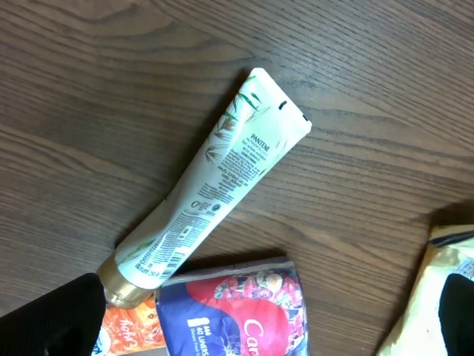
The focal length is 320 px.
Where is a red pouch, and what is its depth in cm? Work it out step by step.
Position in the image: (235, 311)
Endpoints: (156, 306), (304, 306)
Span in the image = 304 - 156 = 148 px
True span ≈ 11.8 cm
Distance = focal length × true span / span in the image = 320 × 11.8 / 148 = 25.5 cm
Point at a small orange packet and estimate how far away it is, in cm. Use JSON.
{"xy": [131, 327], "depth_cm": 28.1}
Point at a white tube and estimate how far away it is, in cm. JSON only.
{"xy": [210, 187], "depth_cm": 23.4}
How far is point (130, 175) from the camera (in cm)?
27.0
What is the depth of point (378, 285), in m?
0.333
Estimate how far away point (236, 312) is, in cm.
25.4
